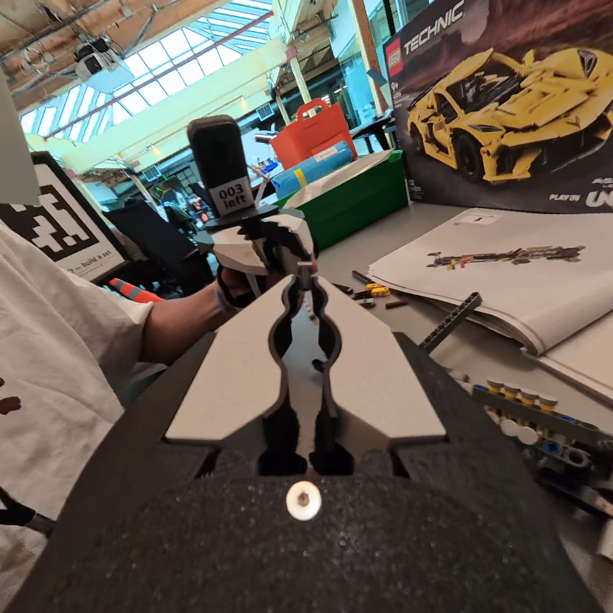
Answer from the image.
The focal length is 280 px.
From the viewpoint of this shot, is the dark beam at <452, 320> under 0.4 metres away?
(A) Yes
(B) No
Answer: A
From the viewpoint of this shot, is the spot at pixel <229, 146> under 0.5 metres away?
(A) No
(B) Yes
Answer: B
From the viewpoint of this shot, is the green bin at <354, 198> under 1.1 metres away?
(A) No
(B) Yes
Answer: B
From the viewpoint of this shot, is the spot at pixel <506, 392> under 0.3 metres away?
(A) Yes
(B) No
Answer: A
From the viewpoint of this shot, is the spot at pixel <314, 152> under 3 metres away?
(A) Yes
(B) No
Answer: A
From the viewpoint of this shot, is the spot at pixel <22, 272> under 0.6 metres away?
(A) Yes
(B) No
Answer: A
